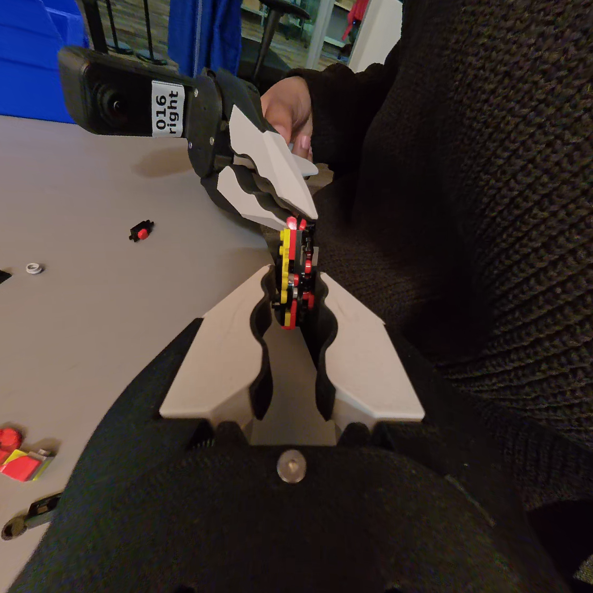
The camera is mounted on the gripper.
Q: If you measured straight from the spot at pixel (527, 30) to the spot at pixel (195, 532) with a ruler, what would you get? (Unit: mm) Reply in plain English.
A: Measured in 3D, the distance from the spot at pixel (527, 30) to the spot at pixel (195, 532) is 225 mm.
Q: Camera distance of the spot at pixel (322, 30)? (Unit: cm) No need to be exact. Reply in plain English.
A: The depth of the spot at pixel (322, 30) is 294 cm.
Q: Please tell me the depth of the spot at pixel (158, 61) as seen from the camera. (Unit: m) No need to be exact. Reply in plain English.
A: The distance from the camera to the spot at pixel (158, 61) is 2.24 m.
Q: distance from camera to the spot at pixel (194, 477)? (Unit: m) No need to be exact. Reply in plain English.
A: The estimated depth of the spot at pixel (194, 477) from the camera is 0.05 m.
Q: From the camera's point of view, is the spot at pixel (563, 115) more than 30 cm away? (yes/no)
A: No.
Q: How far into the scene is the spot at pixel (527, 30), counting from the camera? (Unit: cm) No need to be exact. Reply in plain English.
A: The spot at pixel (527, 30) is at a depth of 12 cm.
